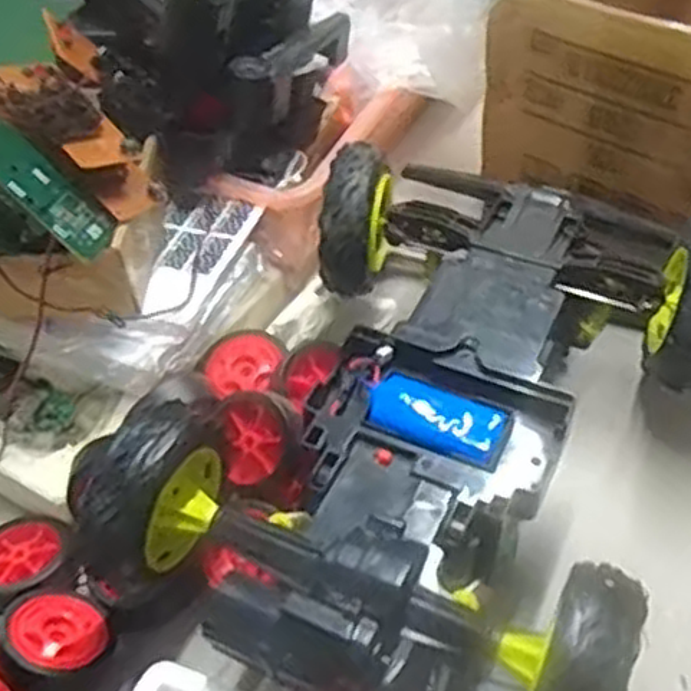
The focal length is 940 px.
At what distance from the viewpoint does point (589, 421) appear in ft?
1.947

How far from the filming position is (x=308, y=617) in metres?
0.396

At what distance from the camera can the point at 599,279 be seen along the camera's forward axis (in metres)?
0.561

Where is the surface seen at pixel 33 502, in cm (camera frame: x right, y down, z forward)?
(-18.2, 9.1, 54.4)

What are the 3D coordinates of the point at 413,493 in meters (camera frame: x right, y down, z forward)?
(0.032, 0.070, 0.448)

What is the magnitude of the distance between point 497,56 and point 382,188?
13.6cm

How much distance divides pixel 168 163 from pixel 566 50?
266 mm

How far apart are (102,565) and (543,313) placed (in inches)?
10.69

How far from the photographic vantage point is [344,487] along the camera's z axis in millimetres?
453

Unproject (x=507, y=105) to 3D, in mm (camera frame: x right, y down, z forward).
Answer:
(113, -169, 657)

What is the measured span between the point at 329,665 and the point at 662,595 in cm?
21.3

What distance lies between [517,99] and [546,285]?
0.555 feet

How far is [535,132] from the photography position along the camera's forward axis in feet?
2.162

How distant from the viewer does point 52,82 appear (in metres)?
0.541

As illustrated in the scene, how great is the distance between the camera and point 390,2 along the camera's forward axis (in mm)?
777

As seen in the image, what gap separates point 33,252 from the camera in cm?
51.5

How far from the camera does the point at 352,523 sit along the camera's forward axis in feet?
1.409
